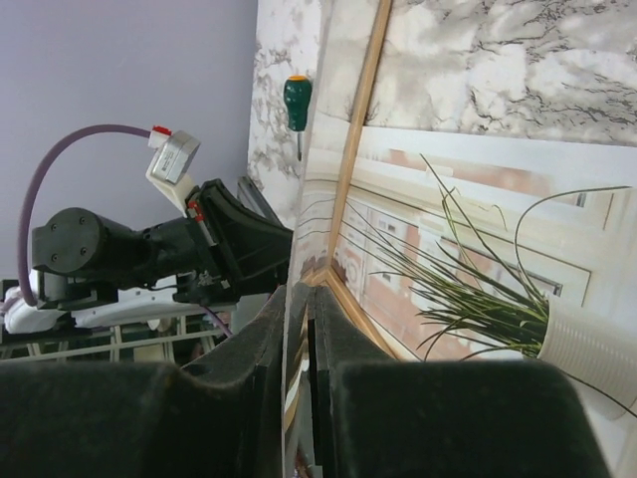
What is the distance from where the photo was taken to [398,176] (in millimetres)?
311

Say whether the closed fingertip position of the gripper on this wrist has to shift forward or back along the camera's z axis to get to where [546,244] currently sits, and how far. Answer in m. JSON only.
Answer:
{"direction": "forward", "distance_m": 0.050}

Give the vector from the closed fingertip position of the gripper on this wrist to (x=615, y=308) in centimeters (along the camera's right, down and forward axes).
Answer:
(13.7, 1.0, 2.2)

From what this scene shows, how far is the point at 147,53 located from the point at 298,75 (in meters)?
0.35

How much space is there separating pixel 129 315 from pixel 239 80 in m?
0.46

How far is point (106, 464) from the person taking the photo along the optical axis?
0.094 feet

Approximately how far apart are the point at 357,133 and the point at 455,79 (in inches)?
4.61

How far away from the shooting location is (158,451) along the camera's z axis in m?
0.03

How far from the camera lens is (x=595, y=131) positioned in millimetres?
178

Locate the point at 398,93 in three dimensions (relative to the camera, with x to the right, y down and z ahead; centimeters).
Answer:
(6.2, -11.8, 31.1)

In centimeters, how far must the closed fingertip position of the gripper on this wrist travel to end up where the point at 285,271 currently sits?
42.8

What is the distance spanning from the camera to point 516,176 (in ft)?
0.70

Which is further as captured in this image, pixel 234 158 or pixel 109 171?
pixel 234 158

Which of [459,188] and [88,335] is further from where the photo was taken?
[88,335]

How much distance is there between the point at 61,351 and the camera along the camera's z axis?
7.739ft

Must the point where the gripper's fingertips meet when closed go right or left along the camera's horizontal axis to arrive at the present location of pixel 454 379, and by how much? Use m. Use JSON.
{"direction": "right", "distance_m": 0.017}

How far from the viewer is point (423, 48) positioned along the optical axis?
0.28 m

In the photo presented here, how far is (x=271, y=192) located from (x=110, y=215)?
348 millimetres

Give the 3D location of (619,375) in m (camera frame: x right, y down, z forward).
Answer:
(0.132, 0.060, 0.171)

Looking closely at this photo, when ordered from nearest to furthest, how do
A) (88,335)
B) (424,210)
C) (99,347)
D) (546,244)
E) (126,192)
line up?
(546,244), (424,210), (88,335), (126,192), (99,347)

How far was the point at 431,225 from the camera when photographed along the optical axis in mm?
277

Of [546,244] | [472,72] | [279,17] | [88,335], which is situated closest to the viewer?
[546,244]

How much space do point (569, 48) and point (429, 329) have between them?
191mm

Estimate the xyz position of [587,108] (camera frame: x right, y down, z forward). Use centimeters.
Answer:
(12.5, -6.2, 18.1)

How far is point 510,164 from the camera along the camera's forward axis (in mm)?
218

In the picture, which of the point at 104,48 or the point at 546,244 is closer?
the point at 546,244

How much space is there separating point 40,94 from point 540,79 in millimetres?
716
